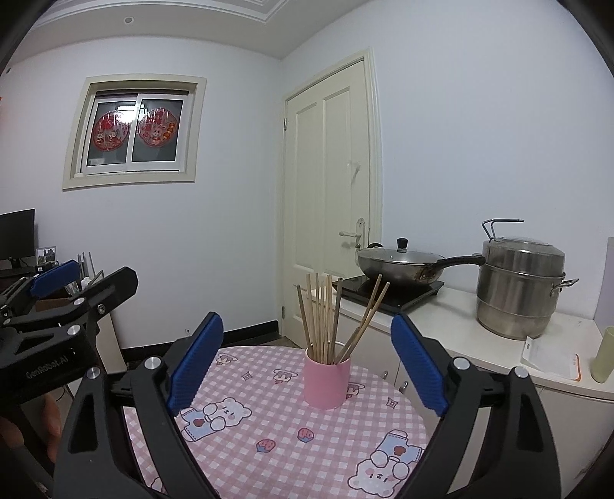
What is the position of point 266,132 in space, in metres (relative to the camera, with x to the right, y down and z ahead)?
(-0.317, -0.967, 1.761)

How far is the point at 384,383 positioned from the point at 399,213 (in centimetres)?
80.6

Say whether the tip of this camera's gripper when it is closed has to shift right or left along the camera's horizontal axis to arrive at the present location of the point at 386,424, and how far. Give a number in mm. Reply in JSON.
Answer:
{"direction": "right", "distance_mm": 135}

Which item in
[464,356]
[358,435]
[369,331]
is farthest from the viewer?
[369,331]

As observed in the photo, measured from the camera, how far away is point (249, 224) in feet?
5.87

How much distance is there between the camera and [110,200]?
115.7 cm

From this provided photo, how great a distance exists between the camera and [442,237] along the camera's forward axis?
87.1 cm

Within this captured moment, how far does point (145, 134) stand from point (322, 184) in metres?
1.36

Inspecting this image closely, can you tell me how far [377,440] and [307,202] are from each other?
4.785ft

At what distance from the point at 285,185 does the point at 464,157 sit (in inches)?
52.05

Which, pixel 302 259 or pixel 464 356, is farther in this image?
pixel 302 259

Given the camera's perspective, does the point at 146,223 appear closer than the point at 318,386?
No

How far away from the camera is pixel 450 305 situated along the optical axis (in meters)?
0.66

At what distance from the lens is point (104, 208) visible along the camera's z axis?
1.14m

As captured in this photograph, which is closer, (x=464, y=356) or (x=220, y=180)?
(x=464, y=356)

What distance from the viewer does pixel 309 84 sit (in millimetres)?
1439

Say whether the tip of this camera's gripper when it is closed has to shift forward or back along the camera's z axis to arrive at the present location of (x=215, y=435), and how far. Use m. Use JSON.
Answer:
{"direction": "forward", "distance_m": 0.144}

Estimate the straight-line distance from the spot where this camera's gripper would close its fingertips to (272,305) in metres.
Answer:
1.94

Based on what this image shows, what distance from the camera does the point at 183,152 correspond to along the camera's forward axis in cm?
148.7

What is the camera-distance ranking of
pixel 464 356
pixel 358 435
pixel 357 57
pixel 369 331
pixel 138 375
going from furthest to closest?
pixel 357 57 > pixel 369 331 > pixel 464 356 > pixel 358 435 > pixel 138 375

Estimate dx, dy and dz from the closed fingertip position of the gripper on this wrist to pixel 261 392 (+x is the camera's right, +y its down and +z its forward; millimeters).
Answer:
(-88, 241, 270)

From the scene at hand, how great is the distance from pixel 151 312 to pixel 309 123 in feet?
5.75

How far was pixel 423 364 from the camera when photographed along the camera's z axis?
0.08m

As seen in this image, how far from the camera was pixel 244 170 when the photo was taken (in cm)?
170.6

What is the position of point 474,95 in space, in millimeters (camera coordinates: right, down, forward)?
(700, -642, 638)

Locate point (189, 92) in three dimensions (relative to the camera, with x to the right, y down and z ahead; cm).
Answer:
(-91.4, -124.3, 140.4)

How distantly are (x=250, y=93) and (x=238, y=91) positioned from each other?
0.11 meters
